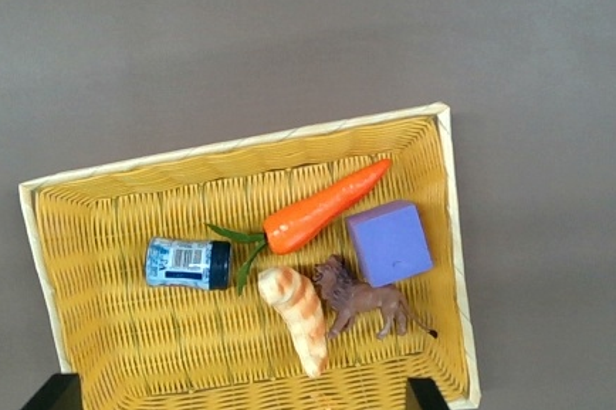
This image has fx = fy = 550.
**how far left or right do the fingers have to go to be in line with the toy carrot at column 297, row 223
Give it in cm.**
2.5 centimetres right

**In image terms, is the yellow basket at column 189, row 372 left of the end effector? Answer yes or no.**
yes

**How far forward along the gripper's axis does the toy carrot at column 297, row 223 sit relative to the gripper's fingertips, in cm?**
35.6 centimetres

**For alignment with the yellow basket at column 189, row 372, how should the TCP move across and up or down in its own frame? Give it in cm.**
8.6 centimetres left; 17.6 centimetres down

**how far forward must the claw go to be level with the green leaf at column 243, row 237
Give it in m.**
0.372 metres

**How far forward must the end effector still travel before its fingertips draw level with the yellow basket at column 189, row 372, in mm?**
389 millimetres

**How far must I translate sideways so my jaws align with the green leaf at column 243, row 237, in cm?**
2.7 centimetres left

